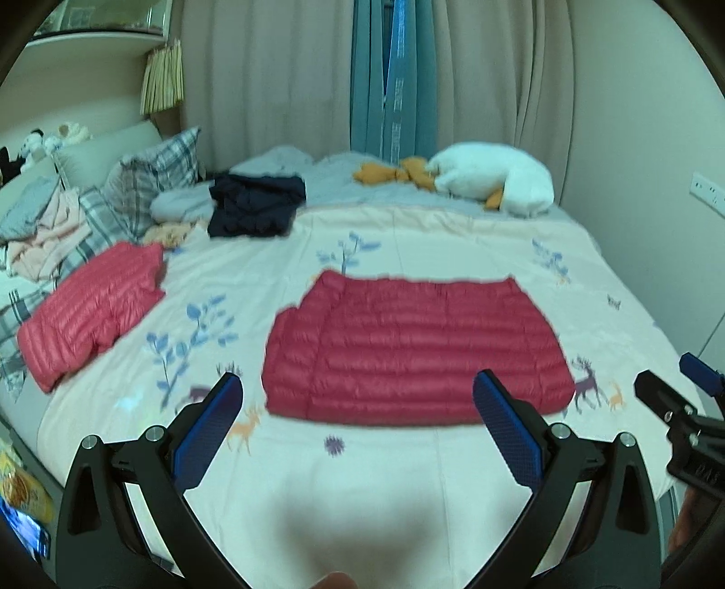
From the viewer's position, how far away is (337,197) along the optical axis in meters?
0.873

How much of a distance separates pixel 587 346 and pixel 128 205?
1387mm

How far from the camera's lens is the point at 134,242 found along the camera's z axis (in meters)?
0.722

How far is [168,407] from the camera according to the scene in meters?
0.324

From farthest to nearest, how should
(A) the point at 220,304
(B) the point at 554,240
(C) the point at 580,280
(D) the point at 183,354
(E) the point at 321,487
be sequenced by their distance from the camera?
(B) the point at 554,240
(C) the point at 580,280
(A) the point at 220,304
(D) the point at 183,354
(E) the point at 321,487

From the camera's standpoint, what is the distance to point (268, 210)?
0.740m

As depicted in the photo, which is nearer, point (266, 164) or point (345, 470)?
point (345, 470)

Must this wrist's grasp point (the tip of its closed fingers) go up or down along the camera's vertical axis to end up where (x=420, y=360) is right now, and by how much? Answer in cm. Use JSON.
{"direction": "down", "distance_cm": 4.4}

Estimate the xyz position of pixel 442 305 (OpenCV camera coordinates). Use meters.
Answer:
(0.123, 0.016, 0.401)

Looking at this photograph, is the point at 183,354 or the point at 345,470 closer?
the point at 345,470

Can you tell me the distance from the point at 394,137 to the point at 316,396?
1.413 m

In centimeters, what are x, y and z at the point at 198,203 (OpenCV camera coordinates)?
(-55.9, -31.6, 82.1)

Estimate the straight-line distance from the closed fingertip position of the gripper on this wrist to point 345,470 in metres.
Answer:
0.225

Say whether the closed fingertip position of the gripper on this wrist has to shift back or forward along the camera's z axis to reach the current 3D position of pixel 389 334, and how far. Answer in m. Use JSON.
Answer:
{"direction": "forward", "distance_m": 0.219}

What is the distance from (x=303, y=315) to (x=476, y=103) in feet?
4.715

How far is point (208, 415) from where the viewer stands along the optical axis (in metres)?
0.076

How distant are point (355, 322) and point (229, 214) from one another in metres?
0.601

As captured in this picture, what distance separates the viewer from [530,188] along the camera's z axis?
76.2cm

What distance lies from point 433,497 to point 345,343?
0.728ft

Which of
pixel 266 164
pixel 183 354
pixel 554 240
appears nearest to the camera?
pixel 183 354

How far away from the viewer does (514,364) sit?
0.323m

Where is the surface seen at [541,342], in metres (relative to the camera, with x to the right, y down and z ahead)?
(0.274, 0.072, 0.352)

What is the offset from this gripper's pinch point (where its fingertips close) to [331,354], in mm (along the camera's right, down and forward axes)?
(-35, 39, 209)

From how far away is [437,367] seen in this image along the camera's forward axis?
1.040 feet

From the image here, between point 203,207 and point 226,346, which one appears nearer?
point 226,346

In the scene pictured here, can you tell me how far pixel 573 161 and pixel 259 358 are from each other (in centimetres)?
185.9

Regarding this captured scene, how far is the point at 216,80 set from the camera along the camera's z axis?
1.058 meters
